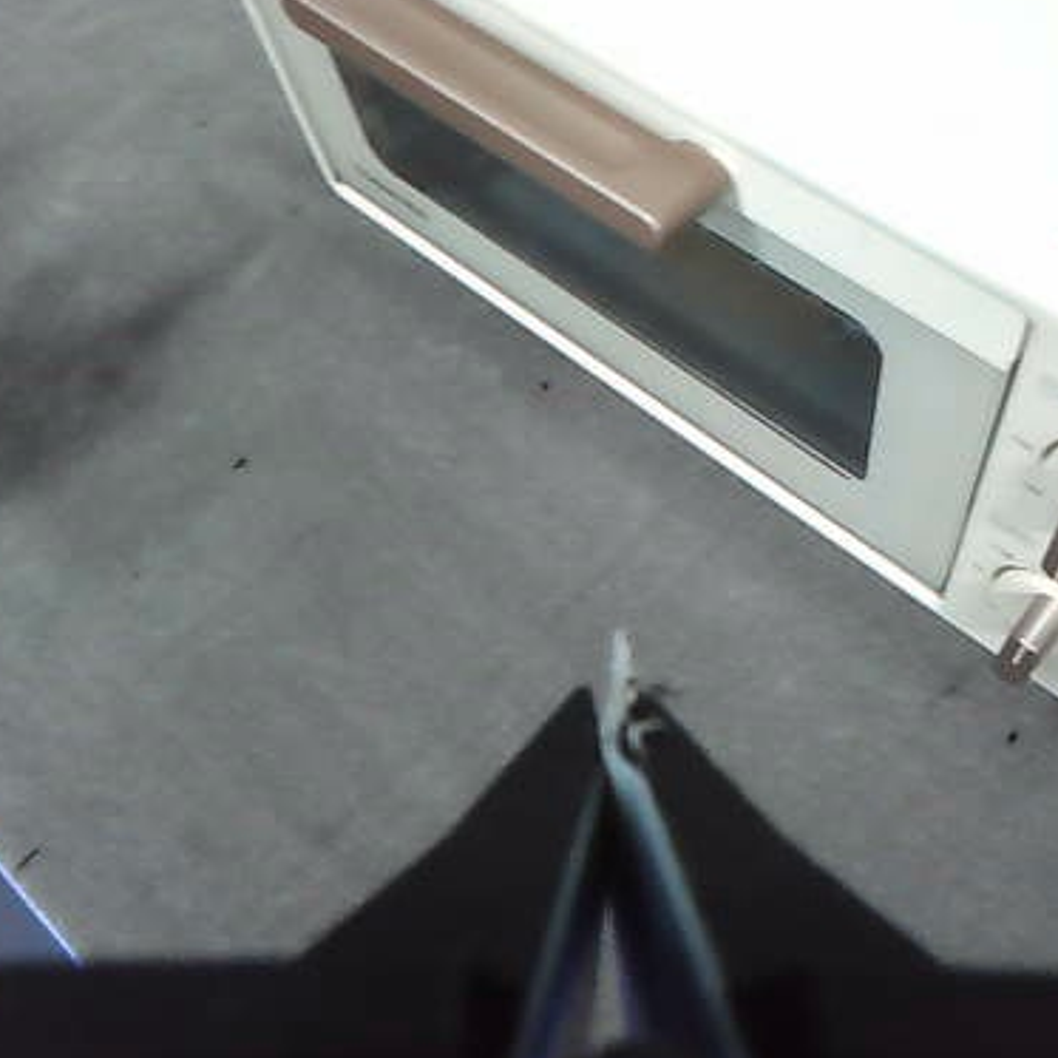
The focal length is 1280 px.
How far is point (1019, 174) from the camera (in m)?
0.277
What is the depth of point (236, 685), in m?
0.456
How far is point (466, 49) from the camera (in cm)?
32.6
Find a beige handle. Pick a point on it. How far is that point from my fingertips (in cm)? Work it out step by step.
Where the fingertips would meet: at (614, 719), depth ~ 13.4 cm
Beige handle: at (633, 180), depth ~ 29.8 cm
Ahead = object depth - fingertip depth = 29.8 - 13.4 = 16.4 cm
Right of the fingertips ~ 0.4 cm
Down from the fingertips ~ -9.4 cm
Total distance = sqrt(ahead**2 + right**2 + down**2) = sqrt(16.4**2 + 0.4**2 + (-9.4)**2) = 18.9 cm
